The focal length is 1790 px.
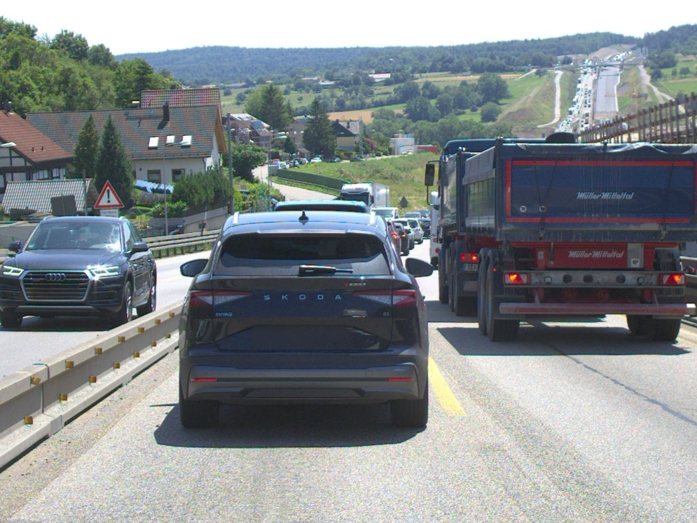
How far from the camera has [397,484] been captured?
33.9 feet

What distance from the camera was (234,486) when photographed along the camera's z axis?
10389mm

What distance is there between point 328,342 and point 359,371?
0.30m

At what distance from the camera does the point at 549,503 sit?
9683 millimetres

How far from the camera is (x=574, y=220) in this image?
20811 mm

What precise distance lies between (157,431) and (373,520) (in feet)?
14.0

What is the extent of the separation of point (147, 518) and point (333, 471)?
1.96 m

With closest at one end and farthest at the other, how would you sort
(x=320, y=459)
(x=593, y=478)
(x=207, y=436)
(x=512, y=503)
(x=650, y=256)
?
(x=512, y=503)
(x=593, y=478)
(x=320, y=459)
(x=207, y=436)
(x=650, y=256)

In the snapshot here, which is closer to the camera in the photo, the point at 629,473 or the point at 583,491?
the point at 583,491

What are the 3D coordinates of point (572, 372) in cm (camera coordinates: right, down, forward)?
(227, 112, 1815)

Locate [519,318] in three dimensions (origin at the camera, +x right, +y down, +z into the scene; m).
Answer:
(2.10, 0.70, 22.00)

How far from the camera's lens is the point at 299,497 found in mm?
9942

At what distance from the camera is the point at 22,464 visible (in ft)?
36.9

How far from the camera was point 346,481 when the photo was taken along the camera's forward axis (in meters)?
10.5

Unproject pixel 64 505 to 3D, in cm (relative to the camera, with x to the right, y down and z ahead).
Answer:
(-155, 132, 973)

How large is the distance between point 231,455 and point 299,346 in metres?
0.96

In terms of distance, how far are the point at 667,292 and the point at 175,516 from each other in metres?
13.3

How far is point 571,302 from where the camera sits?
22.5 m

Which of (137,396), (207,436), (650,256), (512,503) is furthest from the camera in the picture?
(650,256)

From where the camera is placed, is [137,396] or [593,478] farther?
[137,396]

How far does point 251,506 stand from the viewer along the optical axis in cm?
970

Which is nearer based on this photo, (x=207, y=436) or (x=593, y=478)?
(x=593, y=478)

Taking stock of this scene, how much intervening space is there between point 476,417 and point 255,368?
2586mm
